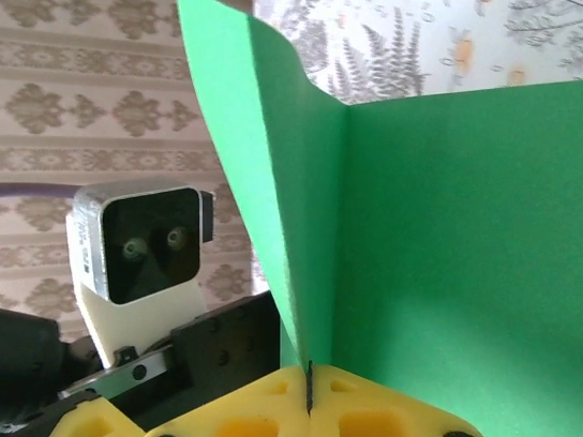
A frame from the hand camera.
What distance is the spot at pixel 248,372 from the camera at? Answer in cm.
about 19.4 cm

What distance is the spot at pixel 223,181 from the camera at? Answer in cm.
about 71.4 cm

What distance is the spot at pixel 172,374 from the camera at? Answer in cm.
about 17.8 cm

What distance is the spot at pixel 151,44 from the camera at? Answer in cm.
about 63.9 cm

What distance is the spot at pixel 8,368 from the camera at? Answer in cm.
about 18.7 cm

